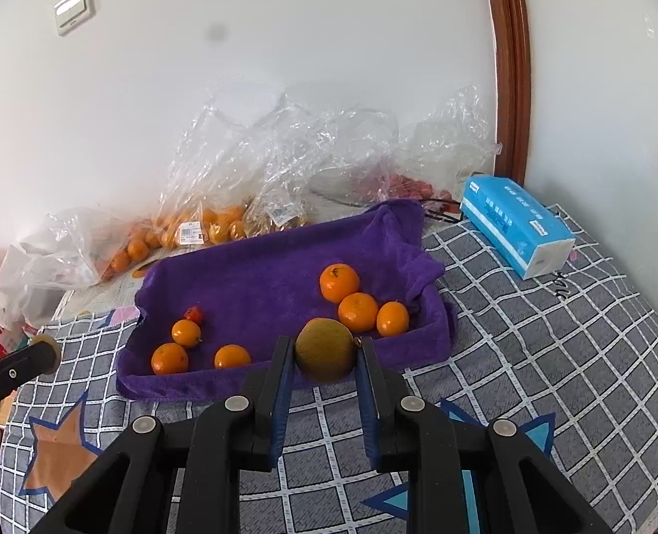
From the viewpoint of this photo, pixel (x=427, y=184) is 0.475 m away.
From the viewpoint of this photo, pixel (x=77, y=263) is 0.343 m away.
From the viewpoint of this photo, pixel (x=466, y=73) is 0.466 m away.
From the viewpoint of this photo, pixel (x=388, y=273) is 0.356 m away.
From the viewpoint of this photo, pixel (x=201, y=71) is 0.401 m away.
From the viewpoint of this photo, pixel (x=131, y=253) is 0.461 m away.
